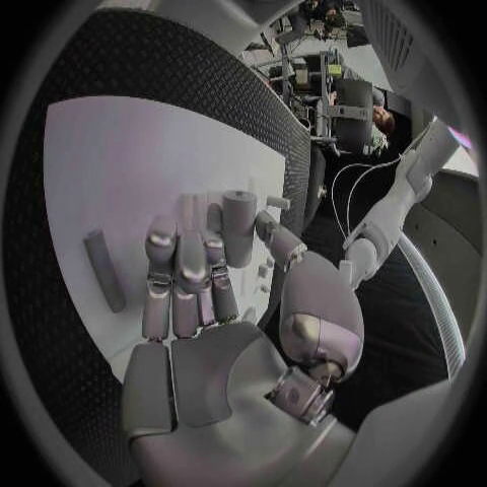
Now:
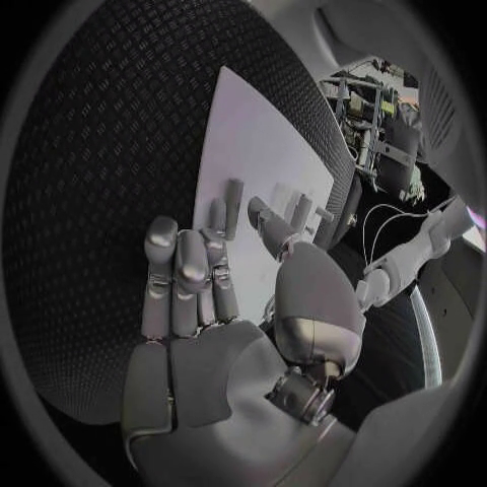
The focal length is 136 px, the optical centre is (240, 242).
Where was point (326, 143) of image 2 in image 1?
[262, 118]
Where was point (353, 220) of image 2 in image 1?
[323, 192]
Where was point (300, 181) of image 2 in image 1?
[229, 176]
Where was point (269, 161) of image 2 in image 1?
[157, 175]
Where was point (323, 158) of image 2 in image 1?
[261, 137]
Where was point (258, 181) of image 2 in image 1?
[146, 209]
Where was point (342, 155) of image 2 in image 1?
[291, 128]
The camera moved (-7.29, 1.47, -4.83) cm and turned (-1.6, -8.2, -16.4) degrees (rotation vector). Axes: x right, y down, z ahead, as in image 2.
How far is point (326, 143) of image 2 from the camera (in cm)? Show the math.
In image 1: (262, 118)
Lens distortion: too large to triangulate
Depth ≈ 23.0 cm
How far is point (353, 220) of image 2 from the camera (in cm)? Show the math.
In image 1: (323, 192)
Lens distortion: too large to triangulate
Depth ≈ 136.1 cm
